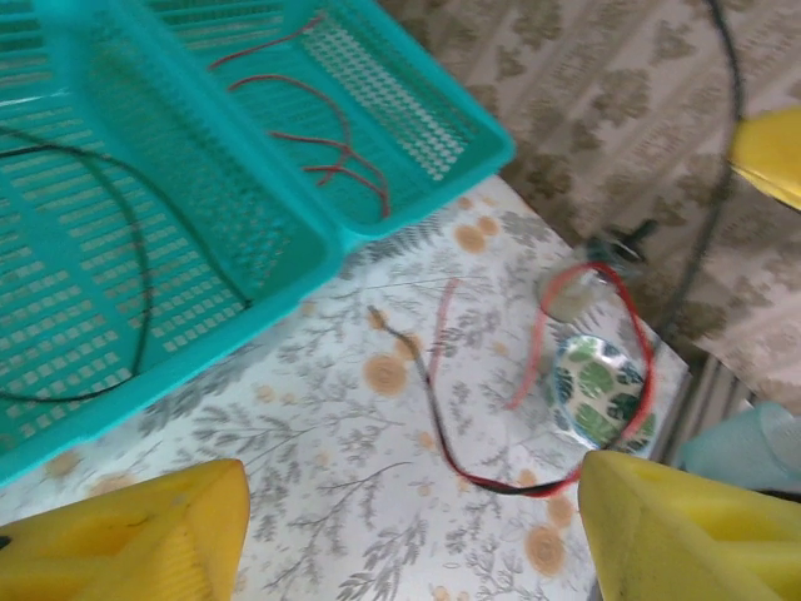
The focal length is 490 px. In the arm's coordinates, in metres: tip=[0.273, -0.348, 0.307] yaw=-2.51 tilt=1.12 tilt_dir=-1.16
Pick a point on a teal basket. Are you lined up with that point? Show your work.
Teal basket: at (243, 234)
Where the gripper would land if lowered vertically: (228, 597)
Gap right in the image ≈ -0.044 m (as if seen from straight overhead; perspective puts the point's pixel right of the landing spot)
Gap up in the image ≈ 0.249 m
Image right, in the arm's axes = (cos(yaw), sin(yaw)) = (cos(-2.51), sin(-2.51)) = (-0.807, -0.590)
Image up, in the arm's axes = (-sin(yaw), cos(yaw)) = (0.590, -0.807)
Move = gap right * image right + gap up * image up = -0.044 * (-0.807, -0.590) + 0.249 * (0.590, -0.807) = (0.182, -0.175) m
Target = tip + move = (0.273, -0.348) + (0.182, -0.175) = (0.455, -0.523) m
Distance to move = sqrt(0.182^2 + (-0.175)^2) = 0.252 m
Lined up (within 0.02 m)? 0.252 >= 0.02, so no
